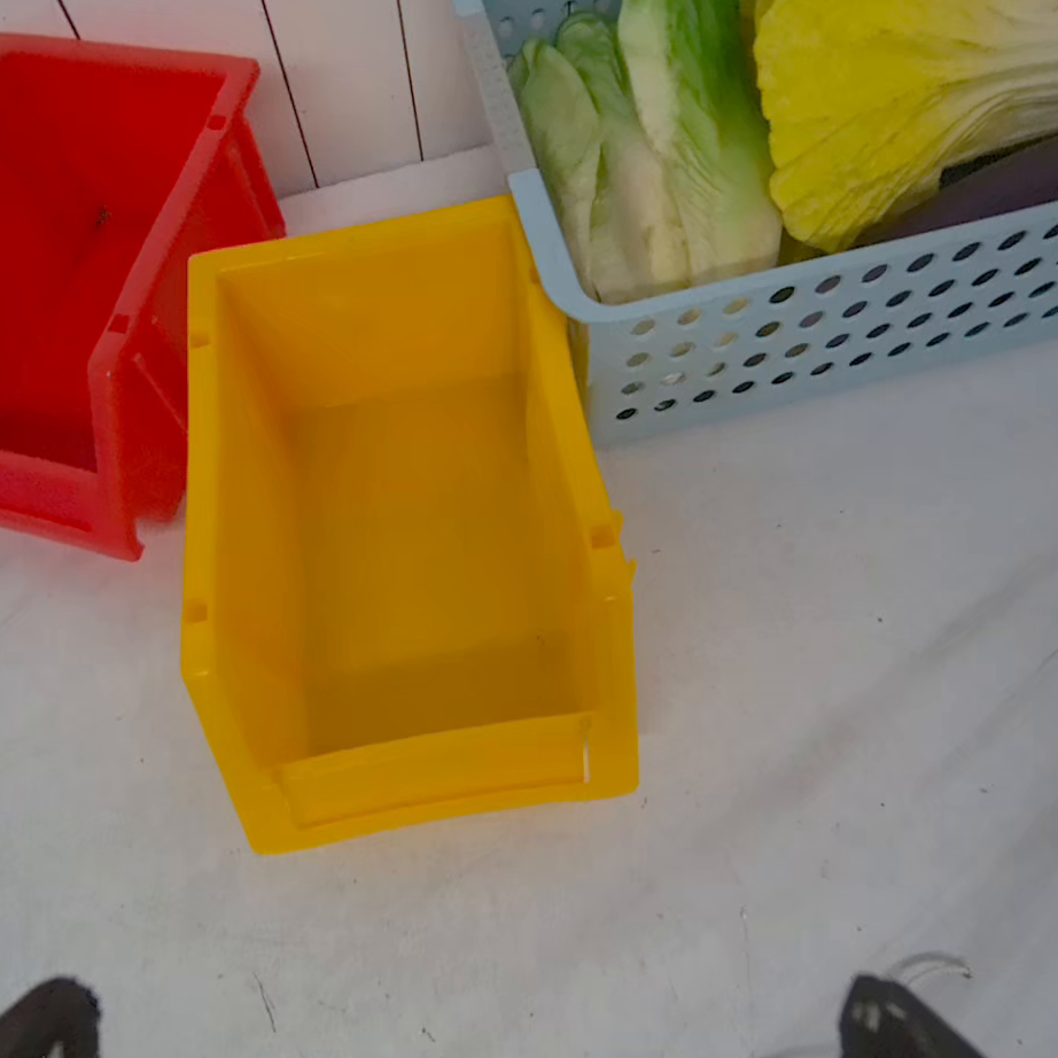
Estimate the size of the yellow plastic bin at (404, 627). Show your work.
Physical size: about 18.1 cm
Edge pixels: (342, 232), (441, 817)
Size in pixels = sqrt((441 - 342)^2 + (817 - 232)^2) = 593 px
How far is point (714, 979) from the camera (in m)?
0.237
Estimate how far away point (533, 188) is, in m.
0.251
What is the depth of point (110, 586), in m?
0.306
